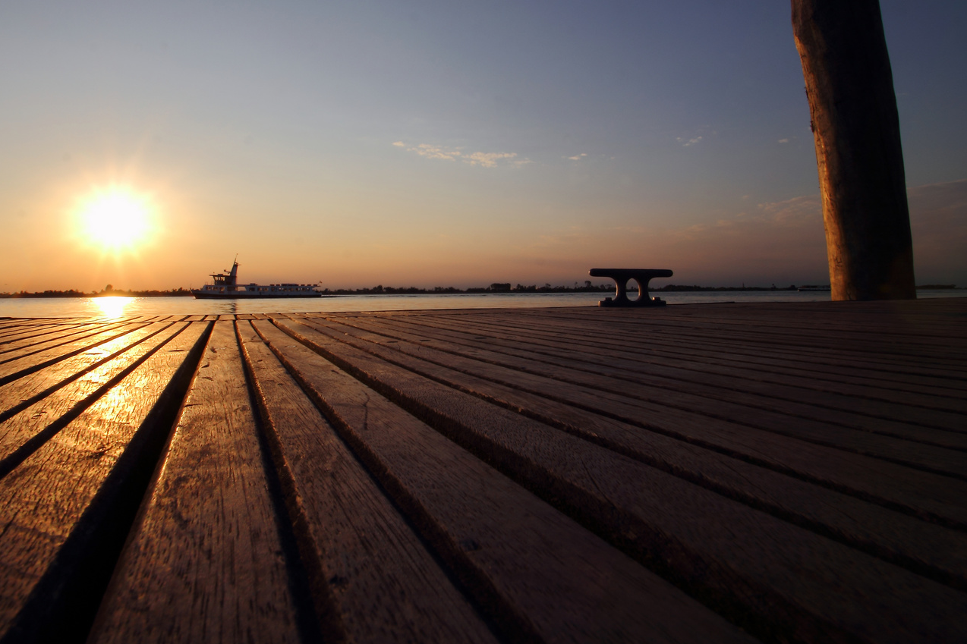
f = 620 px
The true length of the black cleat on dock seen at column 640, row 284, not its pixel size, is 38 centimetres.
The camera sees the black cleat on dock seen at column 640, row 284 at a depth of 294 centimetres.
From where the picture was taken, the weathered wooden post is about 288 centimetres away.
